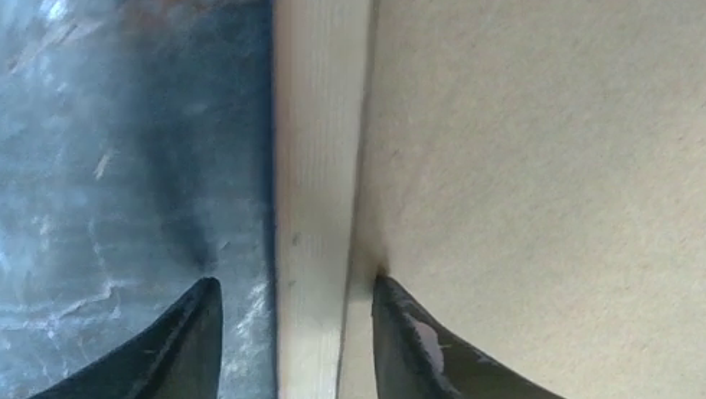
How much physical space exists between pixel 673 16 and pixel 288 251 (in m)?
0.091

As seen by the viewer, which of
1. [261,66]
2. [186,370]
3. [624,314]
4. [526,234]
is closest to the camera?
[186,370]

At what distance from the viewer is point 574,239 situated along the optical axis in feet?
0.514

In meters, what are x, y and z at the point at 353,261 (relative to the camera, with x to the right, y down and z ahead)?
(0.000, 0.015, 0.150)

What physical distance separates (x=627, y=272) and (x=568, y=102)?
0.200 feet

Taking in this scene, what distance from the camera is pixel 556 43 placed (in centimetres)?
12.1

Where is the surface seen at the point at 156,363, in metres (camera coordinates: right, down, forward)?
(-0.029, 0.024, 0.089)

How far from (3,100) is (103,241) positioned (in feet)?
0.129

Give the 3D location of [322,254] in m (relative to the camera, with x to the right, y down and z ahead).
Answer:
(-0.008, 0.013, 0.146)

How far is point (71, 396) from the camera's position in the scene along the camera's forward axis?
7.7 cm

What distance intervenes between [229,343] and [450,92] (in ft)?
0.302

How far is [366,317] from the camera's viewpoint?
0.165 m

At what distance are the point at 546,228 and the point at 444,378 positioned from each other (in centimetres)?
7.6

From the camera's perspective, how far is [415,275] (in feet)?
0.513

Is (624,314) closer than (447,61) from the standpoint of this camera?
No

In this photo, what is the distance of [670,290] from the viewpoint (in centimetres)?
17.6

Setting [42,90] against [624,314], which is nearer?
[42,90]

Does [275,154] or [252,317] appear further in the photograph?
[252,317]

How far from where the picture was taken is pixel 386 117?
0.409ft

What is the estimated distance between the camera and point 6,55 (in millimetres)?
106

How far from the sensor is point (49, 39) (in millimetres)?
106

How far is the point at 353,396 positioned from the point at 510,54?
0.374 ft

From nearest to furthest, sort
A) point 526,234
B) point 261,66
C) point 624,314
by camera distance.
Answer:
point 261,66, point 526,234, point 624,314
